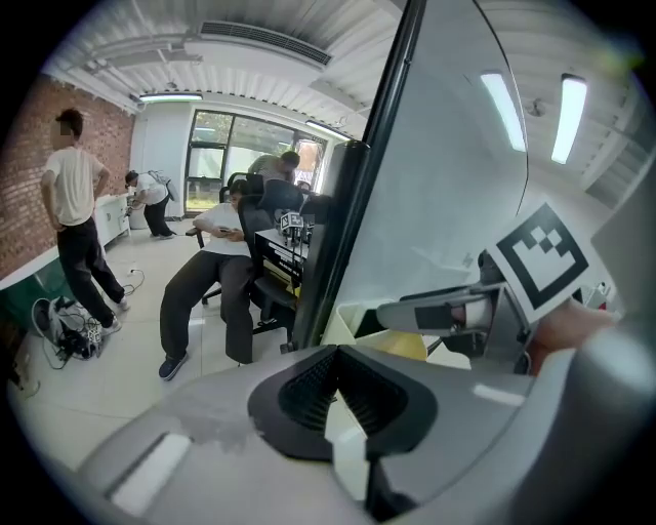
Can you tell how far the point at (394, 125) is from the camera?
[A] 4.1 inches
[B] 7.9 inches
A
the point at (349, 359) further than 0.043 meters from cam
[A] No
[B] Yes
B
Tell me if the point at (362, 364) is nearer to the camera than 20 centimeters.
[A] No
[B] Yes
B
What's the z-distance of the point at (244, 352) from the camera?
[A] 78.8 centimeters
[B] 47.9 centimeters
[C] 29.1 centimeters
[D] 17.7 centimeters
A
